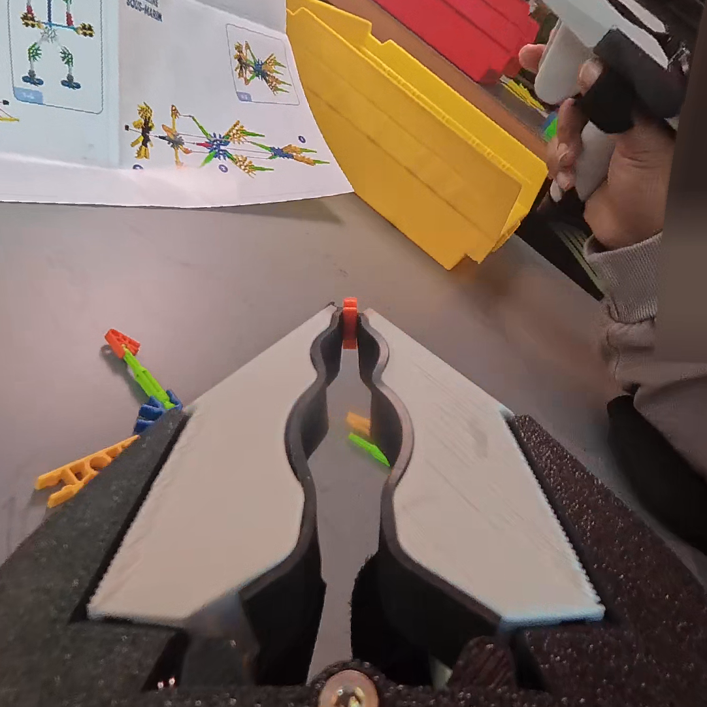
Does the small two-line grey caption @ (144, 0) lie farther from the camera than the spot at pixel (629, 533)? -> yep
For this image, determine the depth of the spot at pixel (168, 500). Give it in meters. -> 0.079 m.
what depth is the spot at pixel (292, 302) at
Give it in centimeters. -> Roughly 33.0 cm from the viewpoint.
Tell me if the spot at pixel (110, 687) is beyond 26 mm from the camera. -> yep
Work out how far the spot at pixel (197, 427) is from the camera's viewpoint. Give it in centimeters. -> The spot at pixel (197, 427) sits about 9.3 cm away.
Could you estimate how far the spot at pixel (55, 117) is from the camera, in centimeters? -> About 29.6 cm.
